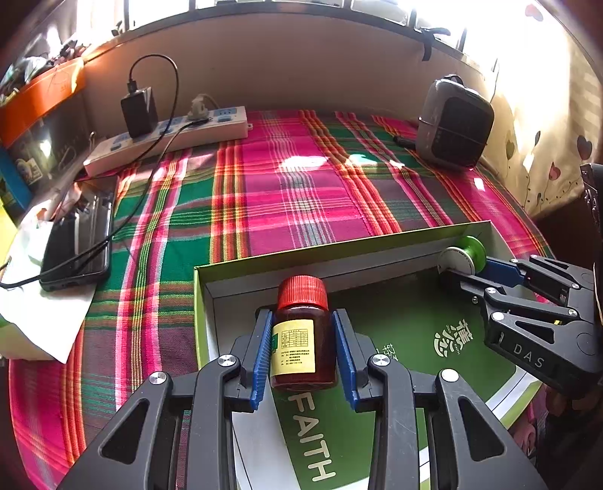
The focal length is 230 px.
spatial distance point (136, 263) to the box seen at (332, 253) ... 0.146 m
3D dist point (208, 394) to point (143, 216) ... 0.184 m
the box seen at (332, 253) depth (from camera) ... 0.132 m
